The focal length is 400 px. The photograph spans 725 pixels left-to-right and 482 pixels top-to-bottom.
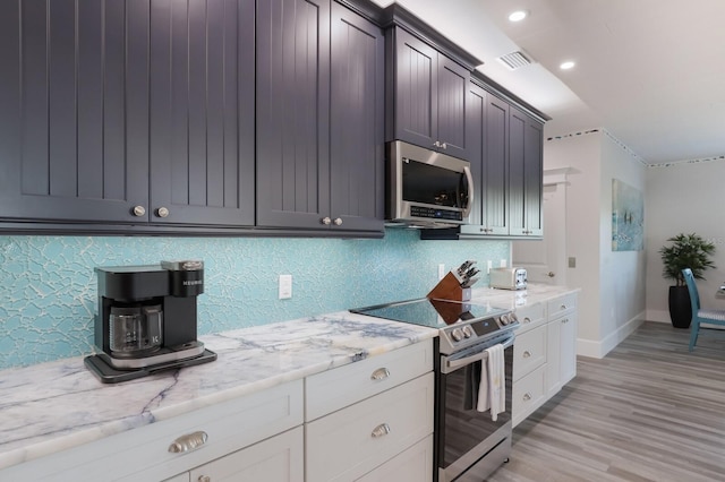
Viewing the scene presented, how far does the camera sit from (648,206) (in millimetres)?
6809

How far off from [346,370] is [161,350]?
0.64m

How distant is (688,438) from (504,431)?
5.06 feet

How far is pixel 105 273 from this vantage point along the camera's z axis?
1.25 metres

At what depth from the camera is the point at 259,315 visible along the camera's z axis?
1.95 metres

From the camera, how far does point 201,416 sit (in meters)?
1.10

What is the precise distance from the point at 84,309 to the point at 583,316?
512cm

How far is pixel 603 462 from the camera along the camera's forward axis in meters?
2.53

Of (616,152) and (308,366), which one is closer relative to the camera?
(308,366)

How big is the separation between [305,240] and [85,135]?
1.15 metres

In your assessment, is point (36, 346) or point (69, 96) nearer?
point (69, 96)

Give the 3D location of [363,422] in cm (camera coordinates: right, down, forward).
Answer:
(0, 71, 156)

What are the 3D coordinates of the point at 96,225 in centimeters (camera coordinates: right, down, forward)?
(-80, -5, 119)

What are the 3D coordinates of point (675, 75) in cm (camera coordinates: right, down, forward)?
(248, -132, 316)

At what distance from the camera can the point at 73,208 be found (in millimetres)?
1139

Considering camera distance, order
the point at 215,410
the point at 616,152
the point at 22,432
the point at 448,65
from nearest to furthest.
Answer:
the point at 22,432 → the point at 215,410 → the point at 448,65 → the point at 616,152

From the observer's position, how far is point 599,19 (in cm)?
237

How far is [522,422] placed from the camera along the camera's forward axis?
309cm

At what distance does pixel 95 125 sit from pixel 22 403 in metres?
0.79

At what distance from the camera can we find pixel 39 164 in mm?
1084

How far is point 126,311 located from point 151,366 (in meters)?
0.19

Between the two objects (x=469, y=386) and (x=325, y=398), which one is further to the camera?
(x=469, y=386)

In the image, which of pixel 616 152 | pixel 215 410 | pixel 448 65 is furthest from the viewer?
pixel 616 152
